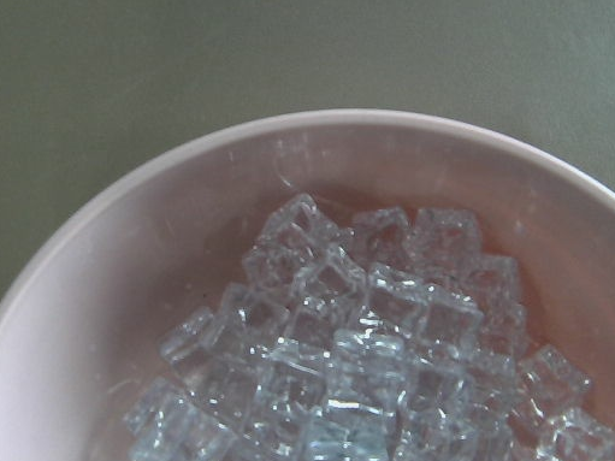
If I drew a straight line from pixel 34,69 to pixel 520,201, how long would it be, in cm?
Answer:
20 centimeters
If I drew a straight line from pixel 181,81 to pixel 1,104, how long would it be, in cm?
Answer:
8 centimeters
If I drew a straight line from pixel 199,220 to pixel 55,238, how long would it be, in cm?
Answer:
4 centimeters
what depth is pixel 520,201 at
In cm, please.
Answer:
15 centimeters
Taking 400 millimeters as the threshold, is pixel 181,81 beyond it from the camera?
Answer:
no
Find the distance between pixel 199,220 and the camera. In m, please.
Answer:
0.17 meters
